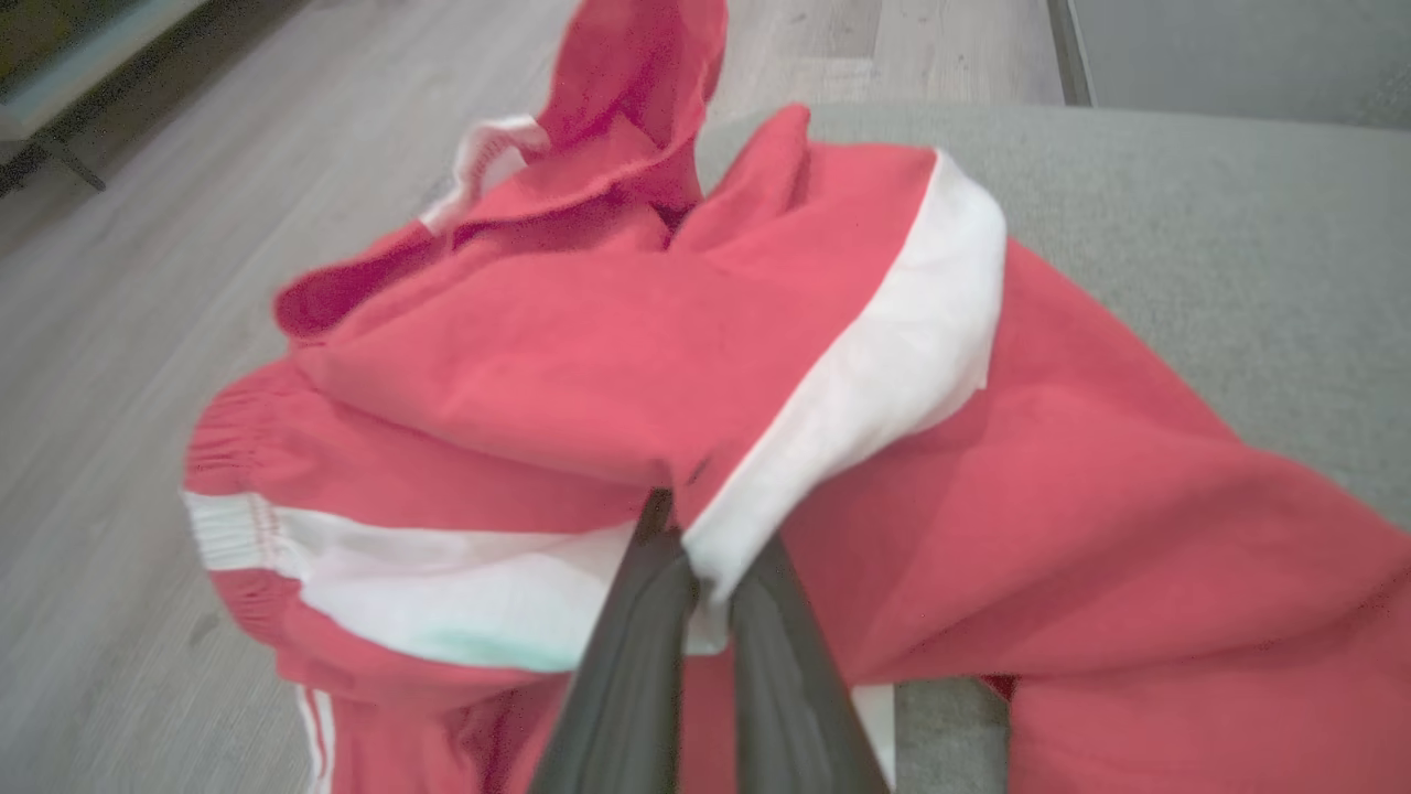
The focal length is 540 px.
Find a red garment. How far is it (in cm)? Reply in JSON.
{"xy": [530, 376], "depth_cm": 10.3}
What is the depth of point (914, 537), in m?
0.103
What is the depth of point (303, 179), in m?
0.949
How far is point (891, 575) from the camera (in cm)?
10.2
